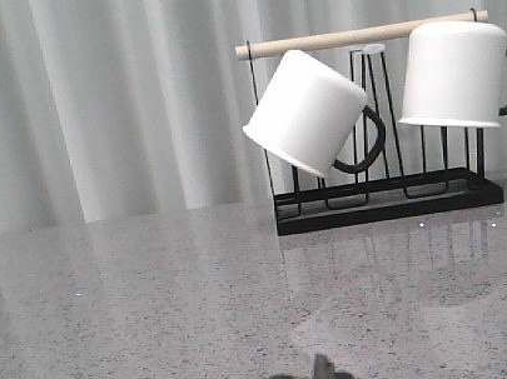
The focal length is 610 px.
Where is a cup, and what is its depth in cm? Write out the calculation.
Location: (309, 109)
Edge pixels: (296, 165), (346, 78)
Size in pixels = √((346 - 296)² + (165 - 78)²) = 100 px
Physical size ≈ 8.6 cm
Depth = focal length × physical size / size in pixels = 610 × 8.6 / 100 = 52.5 cm
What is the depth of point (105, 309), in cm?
47.9
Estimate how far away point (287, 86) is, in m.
0.541
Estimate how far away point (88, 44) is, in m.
0.723
